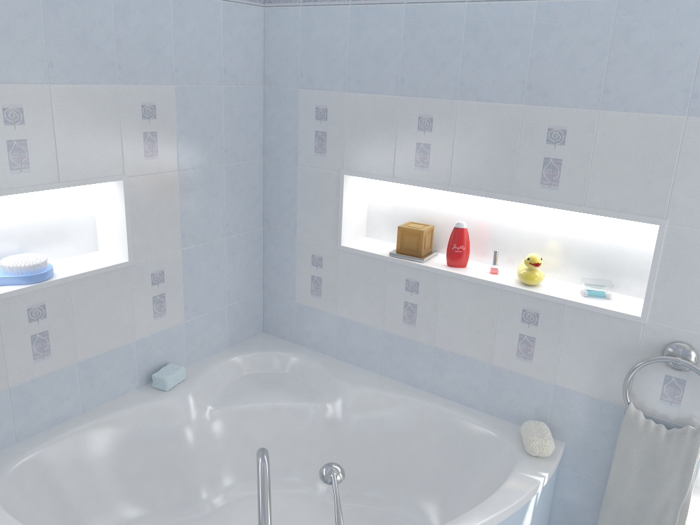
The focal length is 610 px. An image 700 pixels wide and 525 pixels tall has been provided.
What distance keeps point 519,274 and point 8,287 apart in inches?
71.0

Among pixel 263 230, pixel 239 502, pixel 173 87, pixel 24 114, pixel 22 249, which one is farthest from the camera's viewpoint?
pixel 263 230

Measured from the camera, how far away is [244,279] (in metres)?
2.93

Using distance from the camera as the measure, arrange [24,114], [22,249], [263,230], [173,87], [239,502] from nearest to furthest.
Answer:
[24,114]
[22,249]
[173,87]
[239,502]
[263,230]

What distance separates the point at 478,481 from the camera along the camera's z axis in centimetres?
234

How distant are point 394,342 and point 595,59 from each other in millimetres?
1365

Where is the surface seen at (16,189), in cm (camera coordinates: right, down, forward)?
(-107, -23, 194)

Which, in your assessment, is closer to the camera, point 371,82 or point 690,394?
point 690,394

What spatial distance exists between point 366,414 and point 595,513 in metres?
0.95

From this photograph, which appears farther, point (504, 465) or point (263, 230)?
point (263, 230)

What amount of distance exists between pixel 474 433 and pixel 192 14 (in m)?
1.98

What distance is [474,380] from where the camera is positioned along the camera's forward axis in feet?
8.09

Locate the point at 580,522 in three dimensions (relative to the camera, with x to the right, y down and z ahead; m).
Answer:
(0.89, 1.00, 2.33)

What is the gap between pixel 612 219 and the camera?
86.6 inches

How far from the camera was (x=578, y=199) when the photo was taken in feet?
6.79

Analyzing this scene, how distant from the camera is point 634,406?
211cm

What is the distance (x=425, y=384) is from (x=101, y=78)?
5.70 feet

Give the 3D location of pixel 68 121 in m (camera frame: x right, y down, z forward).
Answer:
(-0.95, -0.48, 2.05)

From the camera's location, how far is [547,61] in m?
2.03

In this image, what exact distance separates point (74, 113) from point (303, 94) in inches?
38.0

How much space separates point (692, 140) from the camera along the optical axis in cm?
184

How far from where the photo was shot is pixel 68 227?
2329 millimetres
